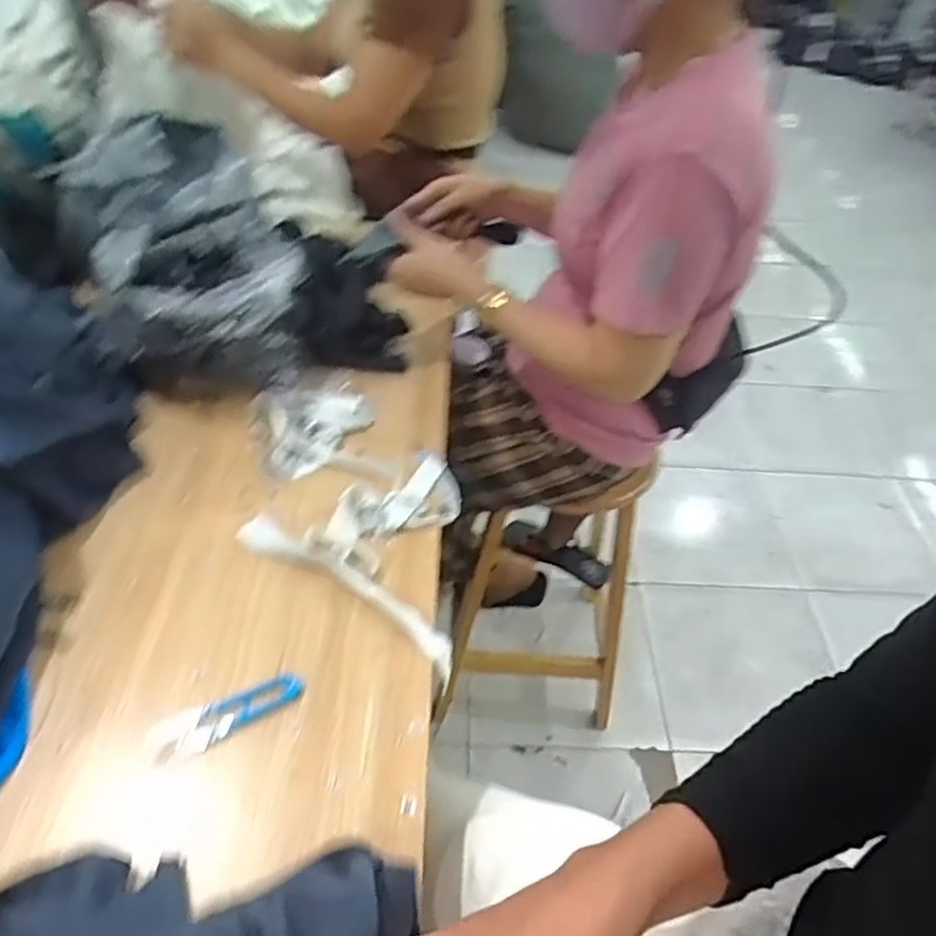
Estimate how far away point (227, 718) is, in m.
0.566
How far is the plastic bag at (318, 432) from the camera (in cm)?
80.2
